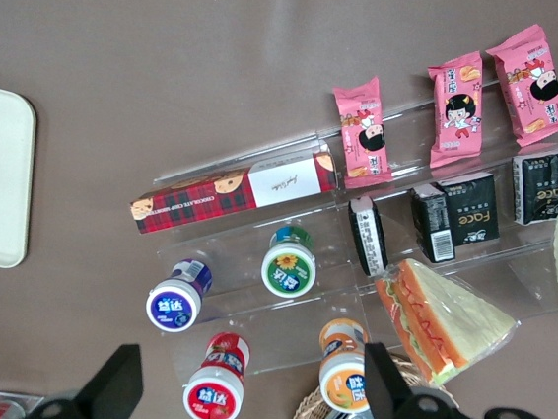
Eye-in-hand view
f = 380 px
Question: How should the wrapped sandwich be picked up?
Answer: Grip it gently so the soft bread and filling don't get squashed.

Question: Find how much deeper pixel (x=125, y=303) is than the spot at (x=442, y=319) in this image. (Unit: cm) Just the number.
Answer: 27.7

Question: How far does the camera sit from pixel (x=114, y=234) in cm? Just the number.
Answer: 56.9

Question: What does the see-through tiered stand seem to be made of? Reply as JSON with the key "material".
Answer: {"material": "clear plastic"}

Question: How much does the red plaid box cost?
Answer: Can't tell from the photo.

